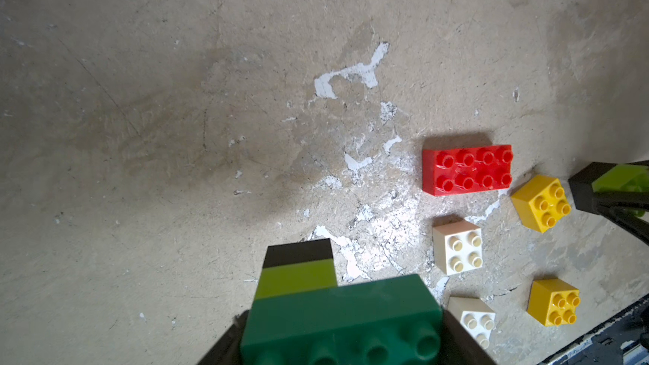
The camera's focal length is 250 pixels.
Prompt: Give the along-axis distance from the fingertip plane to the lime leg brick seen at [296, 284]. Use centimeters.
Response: About 0.8 cm.

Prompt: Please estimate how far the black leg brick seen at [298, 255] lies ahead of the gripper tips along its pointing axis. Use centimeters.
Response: About 2.9 cm.

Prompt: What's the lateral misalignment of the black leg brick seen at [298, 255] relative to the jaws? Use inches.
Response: 0.9 in left.

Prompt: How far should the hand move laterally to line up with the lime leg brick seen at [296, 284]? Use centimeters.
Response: 2.0 cm left.

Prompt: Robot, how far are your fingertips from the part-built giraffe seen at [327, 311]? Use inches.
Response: About 0.7 in.

